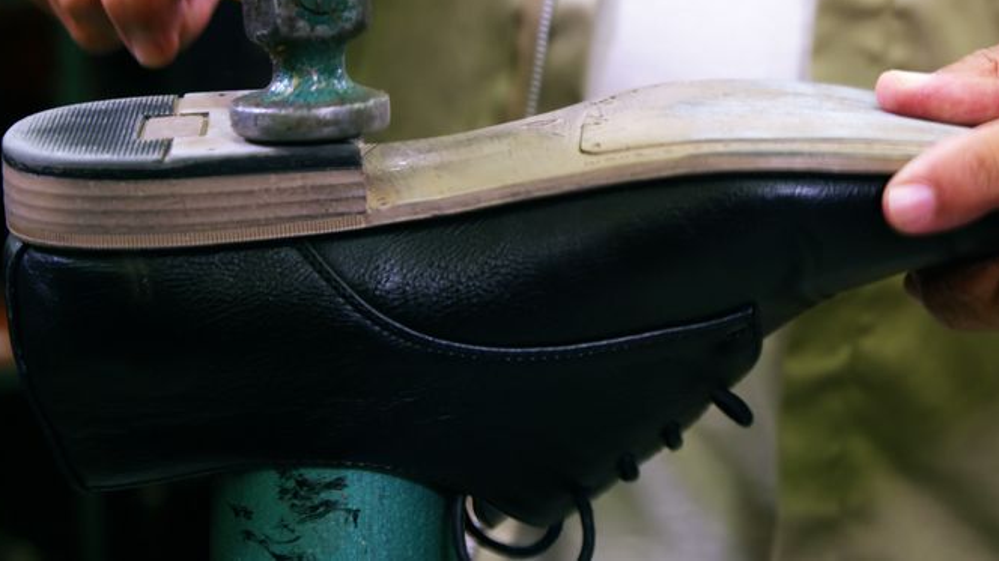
* **camera depth of the leather upper of shoe at (443, 277) (m):** 0.553
